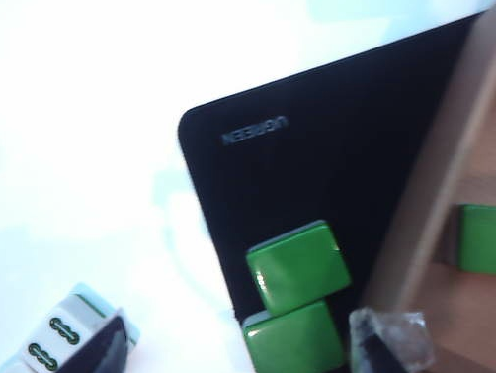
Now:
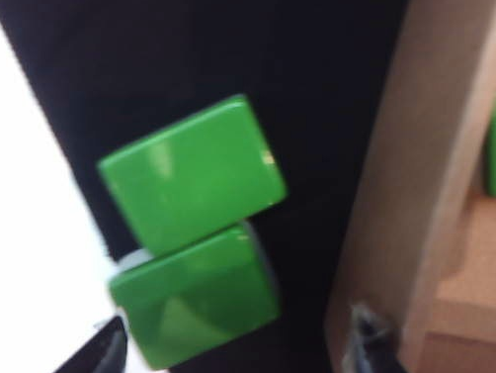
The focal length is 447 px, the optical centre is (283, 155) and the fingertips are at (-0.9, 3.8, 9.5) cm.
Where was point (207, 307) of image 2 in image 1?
[303, 351]
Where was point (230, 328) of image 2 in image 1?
[316, 368]
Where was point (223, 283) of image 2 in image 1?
[313, 336]
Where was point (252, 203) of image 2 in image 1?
[330, 286]
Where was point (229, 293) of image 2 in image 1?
[316, 343]
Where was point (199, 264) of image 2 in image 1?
[299, 322]
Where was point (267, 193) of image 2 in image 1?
[339, 280]
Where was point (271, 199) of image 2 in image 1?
[341, 284]
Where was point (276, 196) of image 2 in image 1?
[344, 283]
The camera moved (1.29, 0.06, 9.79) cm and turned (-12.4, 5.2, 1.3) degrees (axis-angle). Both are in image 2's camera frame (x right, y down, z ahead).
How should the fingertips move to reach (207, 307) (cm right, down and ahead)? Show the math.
In image 1: (303, 351)
Lens distortion: small
Corrected for the turn = (303, 351) rotated by (12.4, -5.2, -1.3) degrees = (265, 244)
Disparity in y = 244 - 307 = -63 px
Pixels from centre = 244 - 155 = 89 px
Depth = (focal length · move down - pixels from centre · move ahead) / disparity = (447 · 0.06 - 89 · 9.79) / (-63) = (26.82 - 871.31) / (-63) = -844.49 / (-63) = 13.4 cm
Right of the camera = (x - centre x) · depth / focal length = (207 - 283) · 13.4 / 447 = -2.3 cm
Down from the camera = (y - centre y) · depth / focal length = (307 - 155) · 13.4 / 447 = 4.6 cm
Offset = (right, down, depth) - fingertips = (-2.3, 4.6, 13.4) - (-0.9, 3.8, 9.5) = (-1.4, 0.8, 3.9) cm
If I closed now, would that point be between the fingertips? no
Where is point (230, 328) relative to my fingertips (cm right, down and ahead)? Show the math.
In image 1: (316, 368)
Lens distortion: small
Corrected for the turn = (316, 368) rotated by (12.4, -5.2, -1.3) degrees = (278, 258)
Disparity in y = 258 - 328 = -70 px
Pixels from centre = 258 - 155 = 103 px
Depth = (focal length · move down - pixels from centre · move ahead) / disparity = (447 · 0.06 - 103 · 9.79) / (-70) = (26.82 - 1008.37) / (-70) = -981.55 / (-70) = 14.0 cm
Right of the camera = (x - centre x) · depth / focal length = (230 - 283) · 14.0 / 447 = -1.7 cm
Down from the camera = (y - centre y) · depth / focal length = (328 - 155) · 14.0 / 447 = 5.4 cm
Offset = (right, down, depth) - fingertips = (-1.7, 5.4, 14.0) - (-0.9, 3.8, 9.5) = (-0.8, 1.6, 4.5) cm
If I closed now, would that point be between the fingertips? no
